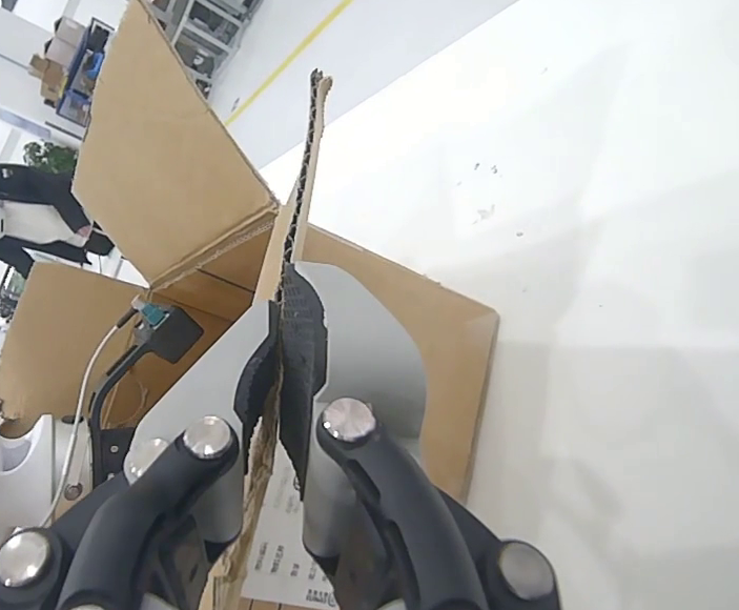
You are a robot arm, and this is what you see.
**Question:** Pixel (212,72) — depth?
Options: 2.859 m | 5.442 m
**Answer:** 5.442 m

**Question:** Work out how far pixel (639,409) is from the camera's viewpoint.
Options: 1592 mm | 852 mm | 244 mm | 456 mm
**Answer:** 244 mm

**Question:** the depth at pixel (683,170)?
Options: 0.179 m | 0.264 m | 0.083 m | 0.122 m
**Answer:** 0.264 m

